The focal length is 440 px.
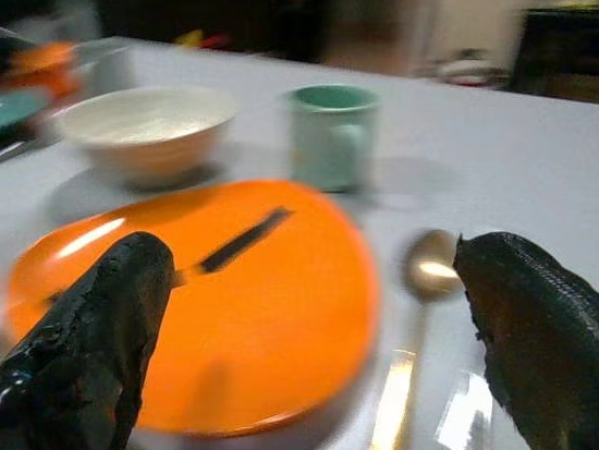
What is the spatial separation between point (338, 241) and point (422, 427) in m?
0.14

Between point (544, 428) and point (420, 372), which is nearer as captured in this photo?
point (544, 428)

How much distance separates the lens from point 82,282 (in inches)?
2.89

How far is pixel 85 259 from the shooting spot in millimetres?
305

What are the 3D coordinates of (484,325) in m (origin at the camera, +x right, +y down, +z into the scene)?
(0.038, 0.021, 0.092)

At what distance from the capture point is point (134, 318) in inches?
3.06

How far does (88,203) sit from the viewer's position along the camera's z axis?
0.37 m

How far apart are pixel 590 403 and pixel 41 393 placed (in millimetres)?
74

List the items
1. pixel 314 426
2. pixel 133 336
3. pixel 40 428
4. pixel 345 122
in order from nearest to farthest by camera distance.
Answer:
pixel 40 428
pixel 133 336
pixel 314 426
pixel 345 122

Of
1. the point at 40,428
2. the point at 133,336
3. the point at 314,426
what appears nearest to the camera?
the point at 40,428

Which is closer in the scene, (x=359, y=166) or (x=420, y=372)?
(x=420, y=372)

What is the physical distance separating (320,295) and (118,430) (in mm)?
208

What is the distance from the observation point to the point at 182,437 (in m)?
0.20

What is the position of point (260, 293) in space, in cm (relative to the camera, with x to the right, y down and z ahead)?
(-2.4, 4.3, 27.6)

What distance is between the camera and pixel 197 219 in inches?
13.65

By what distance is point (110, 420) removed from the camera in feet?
0.21

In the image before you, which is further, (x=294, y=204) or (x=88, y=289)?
(x=294, y=204)

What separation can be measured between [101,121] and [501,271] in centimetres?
43.2

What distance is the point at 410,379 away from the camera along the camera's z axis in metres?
0.22

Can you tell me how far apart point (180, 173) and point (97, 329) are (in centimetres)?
34.2

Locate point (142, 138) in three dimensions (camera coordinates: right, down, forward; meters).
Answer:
(-0.159, -0.086, 0.437)

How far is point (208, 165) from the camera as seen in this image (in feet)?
1.41

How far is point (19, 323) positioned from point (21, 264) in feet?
0.18
